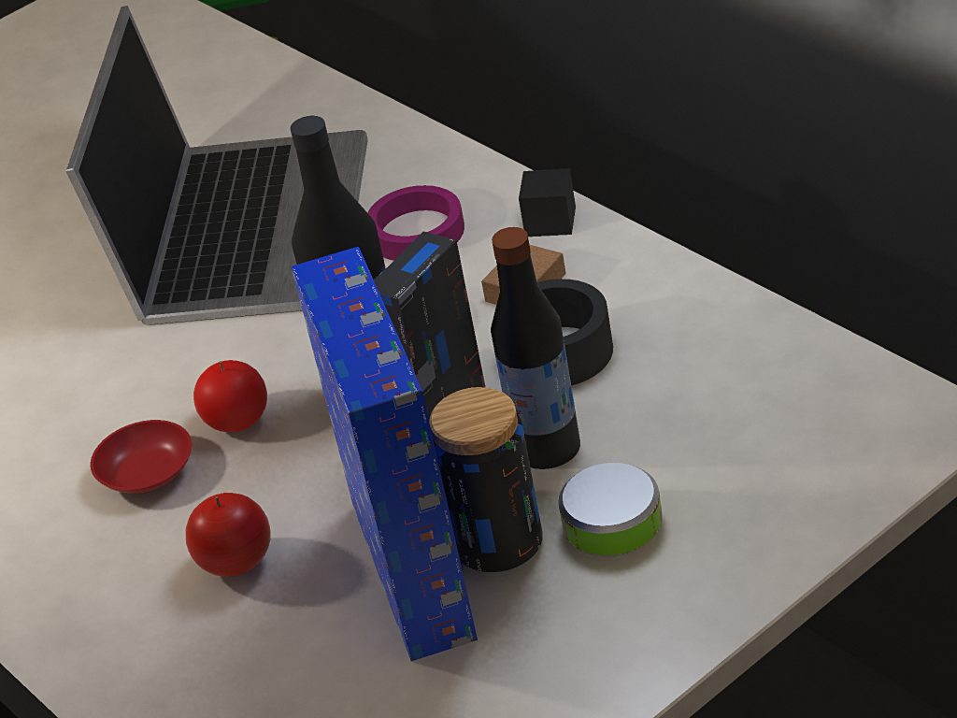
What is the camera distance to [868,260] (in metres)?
2.290

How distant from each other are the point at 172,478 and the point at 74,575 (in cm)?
12.6

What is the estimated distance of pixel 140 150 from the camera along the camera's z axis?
2.254m

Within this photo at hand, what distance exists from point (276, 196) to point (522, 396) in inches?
20.93

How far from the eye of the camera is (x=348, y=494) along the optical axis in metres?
1.945

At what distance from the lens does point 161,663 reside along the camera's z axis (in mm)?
1818

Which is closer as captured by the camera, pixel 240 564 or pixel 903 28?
pixel 240 564

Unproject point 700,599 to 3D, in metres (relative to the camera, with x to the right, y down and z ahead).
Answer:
(0.180, 0.195, 1.780)

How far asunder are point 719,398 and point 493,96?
0.830 m

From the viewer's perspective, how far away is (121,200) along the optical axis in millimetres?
2174

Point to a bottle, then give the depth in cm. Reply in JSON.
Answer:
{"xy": [532, 355], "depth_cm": 185.0}

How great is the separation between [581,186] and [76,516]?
89.5cm

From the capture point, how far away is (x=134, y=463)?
6.617ft

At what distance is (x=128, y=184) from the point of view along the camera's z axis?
7.220 ft

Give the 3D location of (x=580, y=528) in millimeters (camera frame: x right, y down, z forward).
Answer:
(85, 140, 1820)

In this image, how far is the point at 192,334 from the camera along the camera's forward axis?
216.2 centimetres

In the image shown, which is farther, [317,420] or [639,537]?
[317,420]

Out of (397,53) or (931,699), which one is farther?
(397,53)
